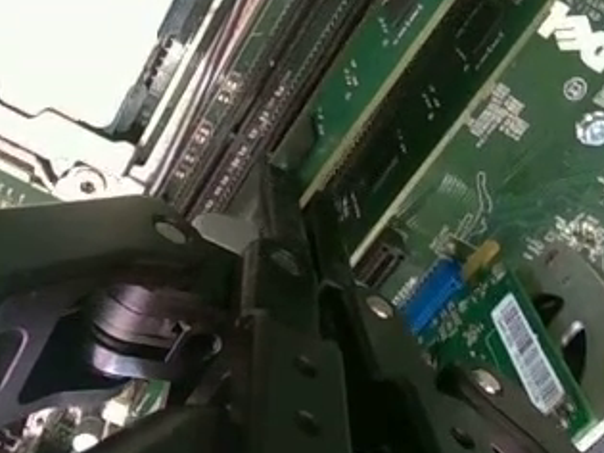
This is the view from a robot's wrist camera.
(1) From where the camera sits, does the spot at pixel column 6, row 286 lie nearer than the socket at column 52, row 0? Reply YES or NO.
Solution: YES
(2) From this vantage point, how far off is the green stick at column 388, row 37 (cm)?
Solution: 16.0 cm
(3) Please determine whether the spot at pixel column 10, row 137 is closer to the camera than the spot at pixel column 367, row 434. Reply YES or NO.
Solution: NO
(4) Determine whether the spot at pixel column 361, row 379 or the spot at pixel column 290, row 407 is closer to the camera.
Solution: The spot at pixel column 290, row 407
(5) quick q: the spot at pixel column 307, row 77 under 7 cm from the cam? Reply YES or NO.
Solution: NO
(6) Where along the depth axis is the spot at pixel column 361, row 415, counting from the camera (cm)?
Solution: 10.9 cm
